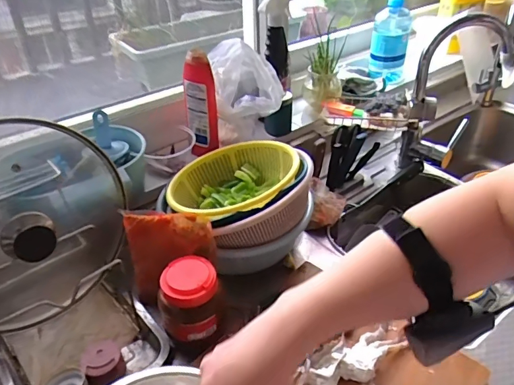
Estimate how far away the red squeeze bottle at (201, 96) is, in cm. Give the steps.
Edge pixels: (193, 49), (206, 153)
Real size: about 19.5 cm
Size in pixels = sqrt((206 - 193)^2 + (153 - 49)^2) = 105 px
Focal length: about 440 px
Distance = focal length * real size / size in pixels = 440 * 19.5 / 105 = 81.7 cm
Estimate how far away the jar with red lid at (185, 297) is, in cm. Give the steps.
Edge pixels: (188, 255), (192, 352)
Real size: about 12.7 cm
Size in pixels = sqrt((192 - 188)^2 + (352 - 255)^2) = 97 px
Distance = focal length * real size / size in pixels = 440 * 12.7 / 97 = 57.6 cm
